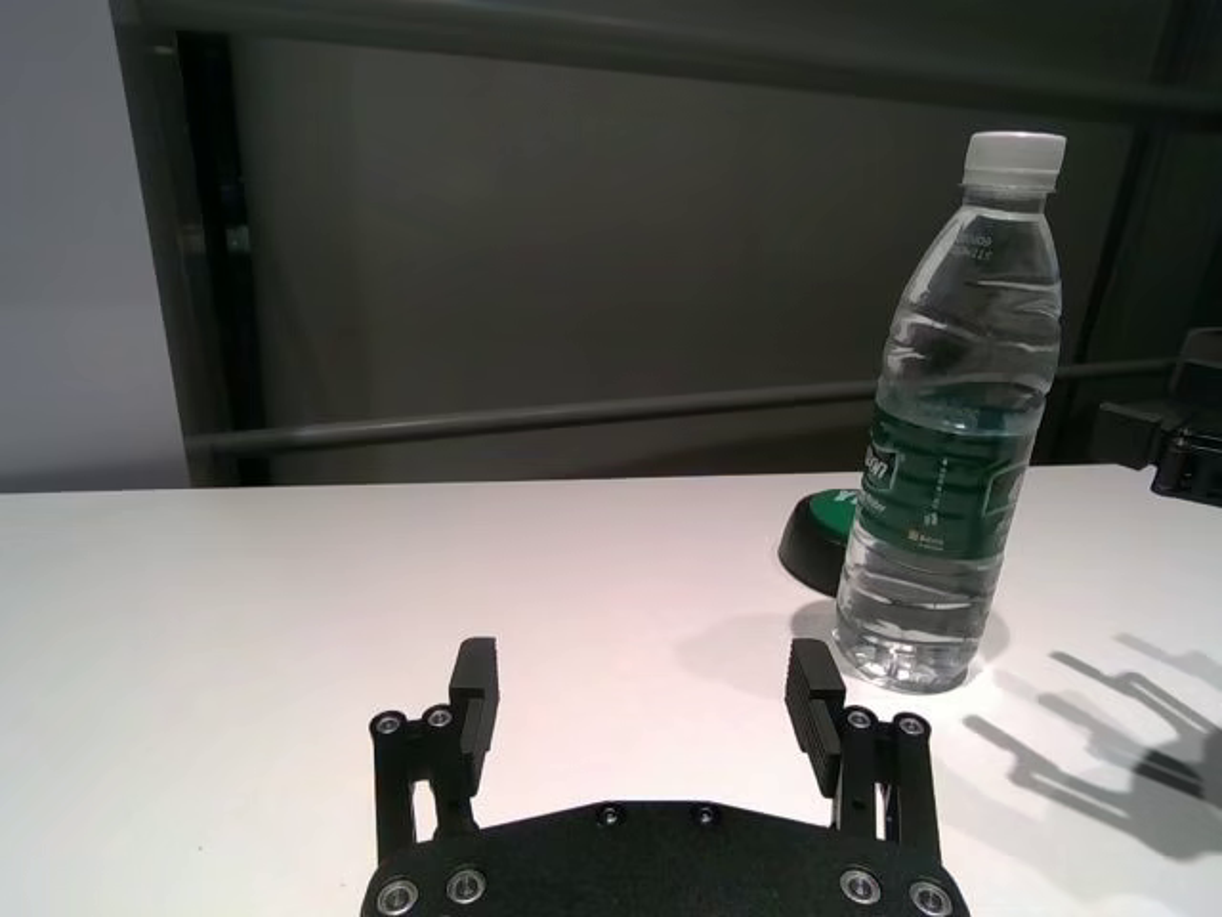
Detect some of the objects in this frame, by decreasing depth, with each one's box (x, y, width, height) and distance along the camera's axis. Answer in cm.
1. green and black button: [779, 489, 80, 107]; 38.8 cm
2. clear plastic water bottle: [836, 132, 229, 561]; 25.8 cm

